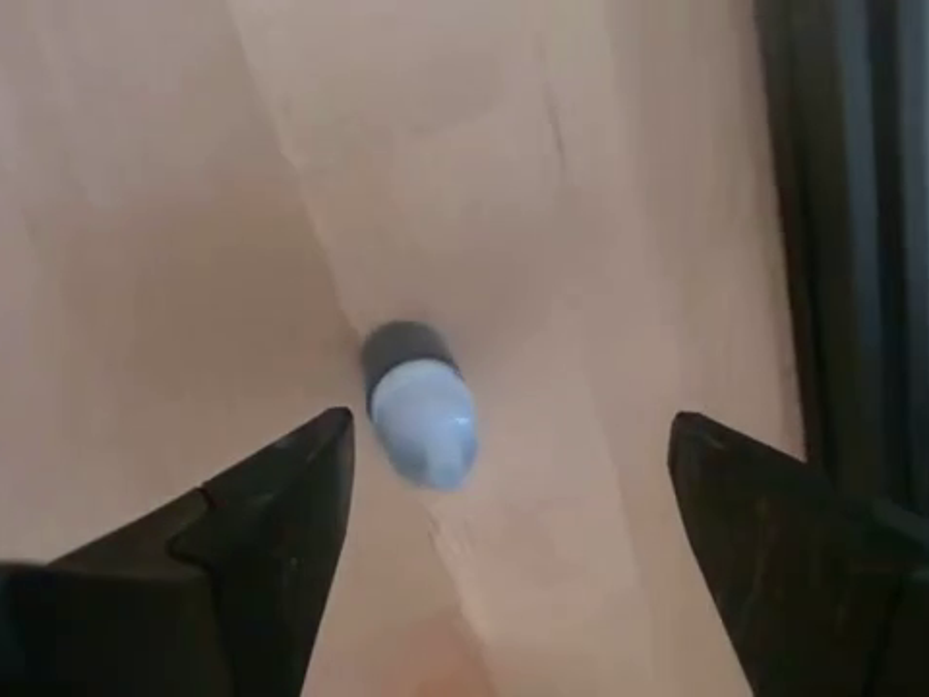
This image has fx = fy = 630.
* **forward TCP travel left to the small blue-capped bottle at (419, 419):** 1.1 centimeters
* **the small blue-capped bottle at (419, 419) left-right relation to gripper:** left
